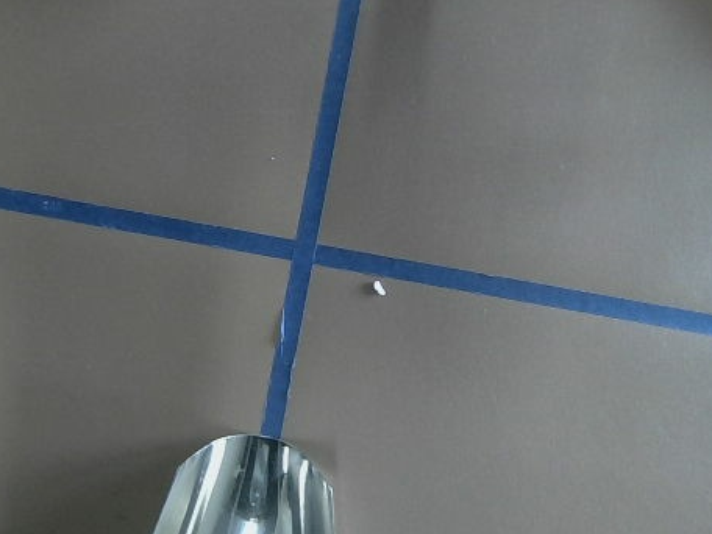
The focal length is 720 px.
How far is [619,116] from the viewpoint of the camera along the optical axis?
0.354 meters

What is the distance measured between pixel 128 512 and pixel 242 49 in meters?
0.224

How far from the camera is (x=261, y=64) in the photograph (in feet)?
1.124

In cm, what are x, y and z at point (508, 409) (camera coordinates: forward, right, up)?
(34.6, 7.3, -6.8)

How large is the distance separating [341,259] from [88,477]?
0.156 metres

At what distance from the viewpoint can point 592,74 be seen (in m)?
0.353

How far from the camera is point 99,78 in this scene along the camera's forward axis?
337 mm

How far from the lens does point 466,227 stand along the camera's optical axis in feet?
1.138

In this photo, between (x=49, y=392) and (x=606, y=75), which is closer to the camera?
(x=49, y=392)

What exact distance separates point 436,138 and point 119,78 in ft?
0.499

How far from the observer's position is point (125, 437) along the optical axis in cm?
33.3

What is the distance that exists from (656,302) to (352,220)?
0.152 m

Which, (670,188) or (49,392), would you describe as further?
(670,188)

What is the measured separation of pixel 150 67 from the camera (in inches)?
13.35

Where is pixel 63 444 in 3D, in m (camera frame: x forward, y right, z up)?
(0.331, -0.136, -0.083)

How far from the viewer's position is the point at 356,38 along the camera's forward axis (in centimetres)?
34.6

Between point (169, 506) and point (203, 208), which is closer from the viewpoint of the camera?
point (169, 506)

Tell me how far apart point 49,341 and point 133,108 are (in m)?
0.116

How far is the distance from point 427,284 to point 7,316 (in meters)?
0.197

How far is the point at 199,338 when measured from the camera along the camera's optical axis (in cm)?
33.7

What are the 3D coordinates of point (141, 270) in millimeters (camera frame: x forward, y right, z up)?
(336, -101, -2)
